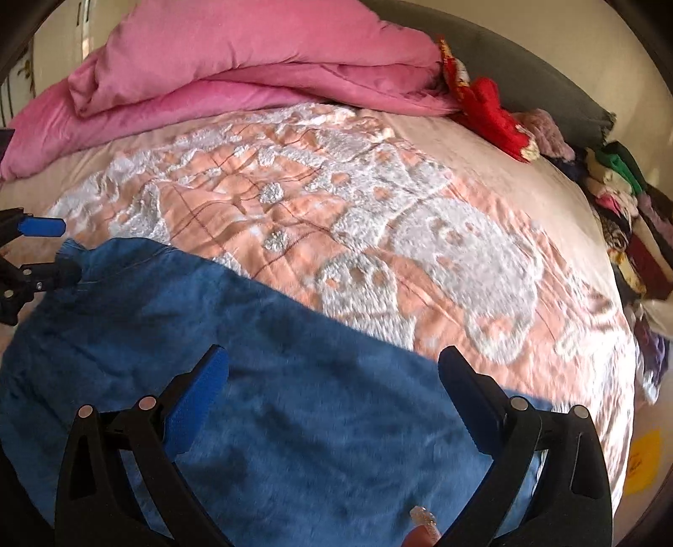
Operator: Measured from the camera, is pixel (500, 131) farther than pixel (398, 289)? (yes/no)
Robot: yes
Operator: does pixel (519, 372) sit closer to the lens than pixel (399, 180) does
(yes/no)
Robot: yes
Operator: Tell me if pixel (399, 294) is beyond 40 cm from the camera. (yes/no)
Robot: no
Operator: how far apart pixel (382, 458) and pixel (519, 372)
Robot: 15.2 cm
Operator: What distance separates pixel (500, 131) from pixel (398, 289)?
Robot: 71.8 cm
